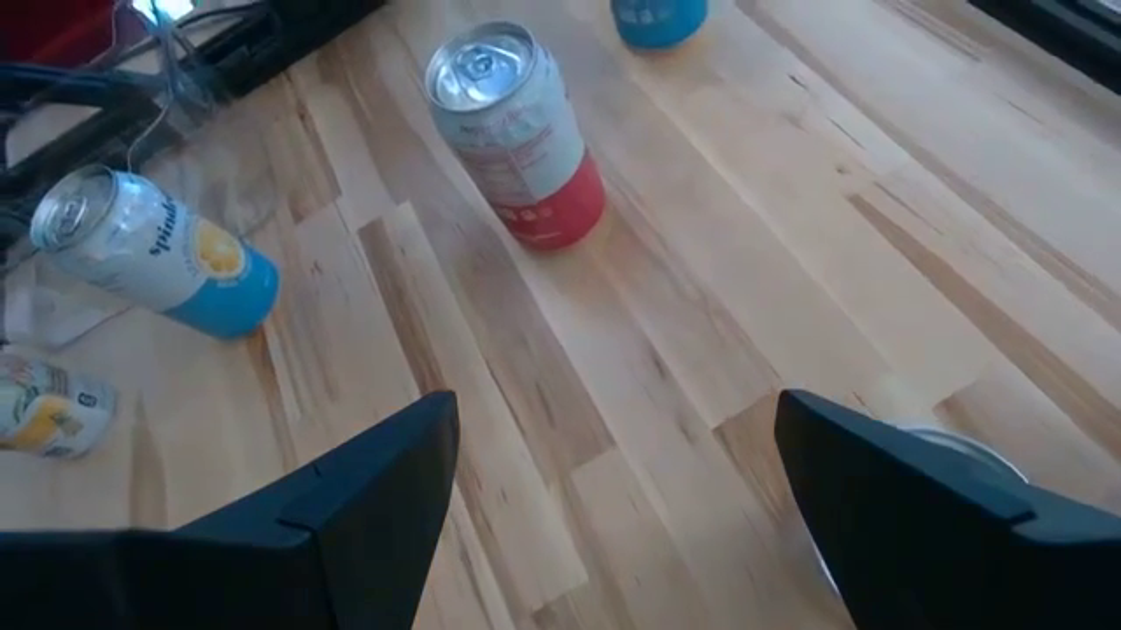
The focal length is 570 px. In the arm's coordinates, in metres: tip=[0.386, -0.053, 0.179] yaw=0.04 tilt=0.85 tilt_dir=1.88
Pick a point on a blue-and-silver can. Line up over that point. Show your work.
Blue-and-silver can: pixel (648, 28)
Going straight down, the gripper lands at: (709, 520)
Offset right in the image ≈ -0.007 m
Offset up in the image ≈ 0.303 m
Image right, in the arm's axes = (cos(yaw), sin(yaw)) = (cos(0.04), sin(0.04)) = (0.999, 0.040)
Image up, in the arm's axes = (-sin(yaw), cos(yaw)) = (-0.040, 0.999)
Move = offset right · image right + offset up · image up = -0.007 · (0.999, 0.040) + 0.303 · (-0.040, 0.999) = (-0.019, 0.302) m
Target = tip + move = (0.386, -0.053) + (-0.019, 0.302) = (0.367, 0.249) m
Distance to move = √((-0.019)² + 0.302²) = 0.303 m
Already lined up (within 0.02 m)? 0.303 ≥ 0.02, so no
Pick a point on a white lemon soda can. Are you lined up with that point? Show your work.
White lemon soda can: pixel (56, 403)
Going straight down, the gripper lands at: (709, 520)
Offset right in the image ≈ -0.401 m
Offset up in the image ≈ 0.074 m
Image right, in the arm's axes = (cos(yaw), sin(yaw)) = (cos(0.04), sin(0.04)) = (0.999, 0.040)
Image up, in the arm's axes = (-sin(yaw), cos(yaw)) = (-0.040, 0.999)
Move = offset right · image right + offset up · image up = -0.401 · (0.999, 0.040) + 0.074 · (-0.040, 0.999) = (-0.404, 0.058) m
Target = tip + move = (0.386, -0.053) + (-0.404, 0.058) = (-0.018, 0.005) m
Distance to move = √((-0.404)² + 0.058²) = 0.408 m
Lined up (within 0.02 m)? 0.408 ≥ 0.02, so no
